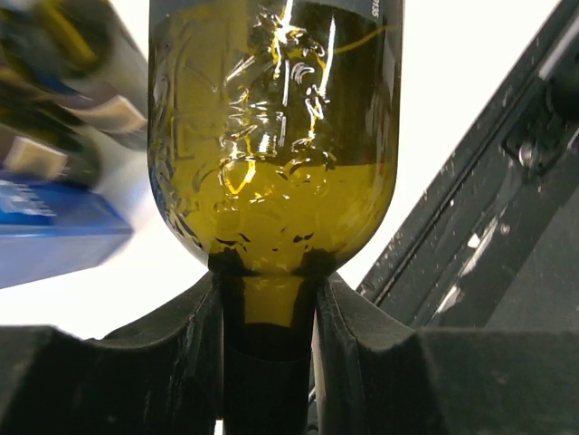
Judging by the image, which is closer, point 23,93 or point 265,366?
point 265,366

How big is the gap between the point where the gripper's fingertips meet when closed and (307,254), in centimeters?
5.4

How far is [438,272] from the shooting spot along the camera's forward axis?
430mm

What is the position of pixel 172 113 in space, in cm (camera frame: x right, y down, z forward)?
(-3.1, -2.8, 9.1)

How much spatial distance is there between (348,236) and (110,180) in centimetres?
36.3

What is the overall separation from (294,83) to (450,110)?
16.50 inches

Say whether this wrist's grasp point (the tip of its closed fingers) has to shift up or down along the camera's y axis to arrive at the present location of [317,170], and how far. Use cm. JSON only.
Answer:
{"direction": "up", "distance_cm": 3.1}

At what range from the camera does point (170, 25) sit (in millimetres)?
88

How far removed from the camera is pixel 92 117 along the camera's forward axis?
0.867 feet

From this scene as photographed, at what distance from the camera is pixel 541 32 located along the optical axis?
0.46m

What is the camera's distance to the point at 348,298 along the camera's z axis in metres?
0.10

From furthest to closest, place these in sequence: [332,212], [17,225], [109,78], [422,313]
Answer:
[422,313] > [109,78] > [17,225] > [332,212]

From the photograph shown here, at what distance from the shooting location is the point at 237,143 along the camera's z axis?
3.36 inches

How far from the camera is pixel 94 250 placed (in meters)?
0.33

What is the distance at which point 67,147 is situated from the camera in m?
0.31

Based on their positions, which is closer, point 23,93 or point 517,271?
point 23,93

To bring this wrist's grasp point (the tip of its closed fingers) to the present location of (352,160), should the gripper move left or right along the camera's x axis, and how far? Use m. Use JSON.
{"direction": "right", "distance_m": 0.022}

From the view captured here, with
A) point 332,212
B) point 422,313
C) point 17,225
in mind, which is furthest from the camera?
point 422,313

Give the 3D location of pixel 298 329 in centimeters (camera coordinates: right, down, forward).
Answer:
(0.2, 3.2, 10.6)

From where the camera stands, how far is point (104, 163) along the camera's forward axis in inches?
15.17

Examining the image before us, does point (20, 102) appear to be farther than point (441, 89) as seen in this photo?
No

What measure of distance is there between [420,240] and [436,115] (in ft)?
0.51

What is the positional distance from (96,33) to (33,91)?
0.12 metres

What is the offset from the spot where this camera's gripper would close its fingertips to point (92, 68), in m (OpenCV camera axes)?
(-0.116, -0.113, 0.066)

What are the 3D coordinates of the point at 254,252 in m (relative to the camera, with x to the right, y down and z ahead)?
(-0.010, 0.008, 0.094)

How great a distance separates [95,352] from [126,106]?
26.9cm
